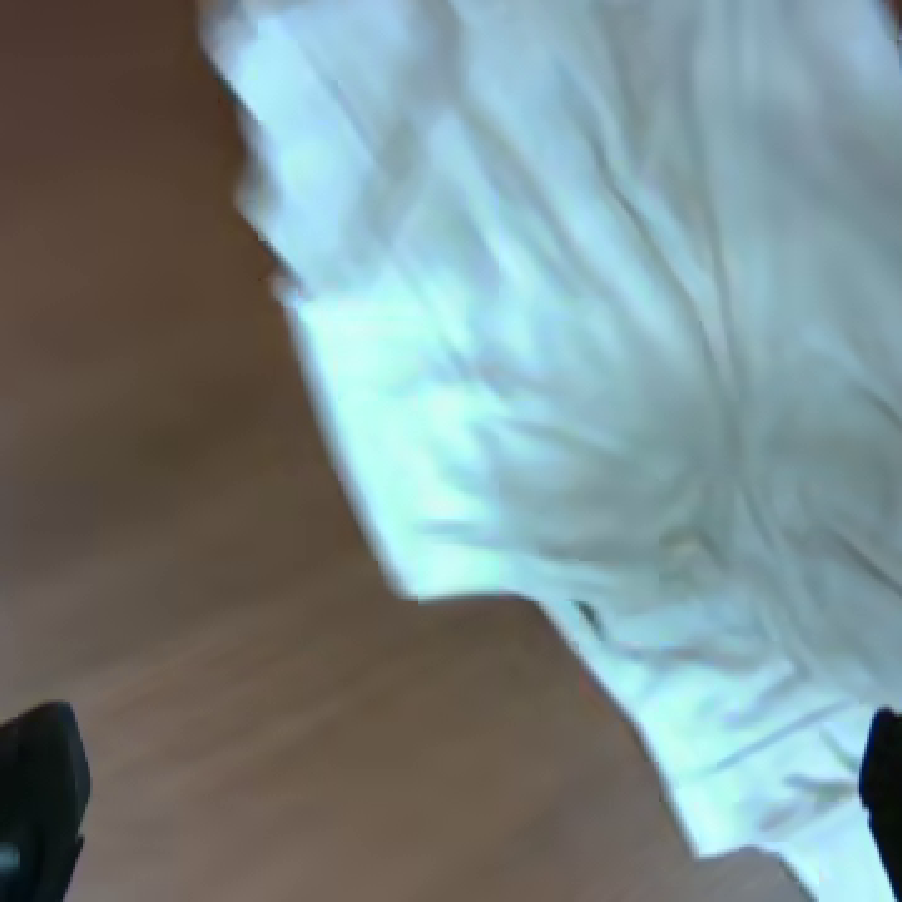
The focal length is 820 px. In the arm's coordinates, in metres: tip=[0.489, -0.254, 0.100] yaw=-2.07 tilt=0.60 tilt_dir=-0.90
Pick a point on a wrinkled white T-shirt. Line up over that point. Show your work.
Wrinkled white T-shirt: pixel (700, 427)
Where the gripper would land: (379, 644)
Error right in the image ~ 0.086 m
Error up in the image ~ 0.056 m
Image right, in the arm's axes = (cos(yaw), sin(yaw)) = (cos(-2.07), sin(-2.07)) = (-0.479, -0.878)
Image up, in the arm's axes = (-sin(yaw), cos(yaw)) = (0.878, -0.479)
Move = error right * image right + error up * image up = 0.086 * (-0.479, -0.878) + 0.056 * (0.878, -0.479) = (0.008, -0.102) m
Goal = tip + move = (0.489, -0.254) + (0.008, -0.102) = (0.497, -0.356) m
Distance to move = sqrt(0.008**2 + (-0.102)**2) = 0.102 m
Already lined up (within 0.02 m)? 0.102 >= 0.02, so no
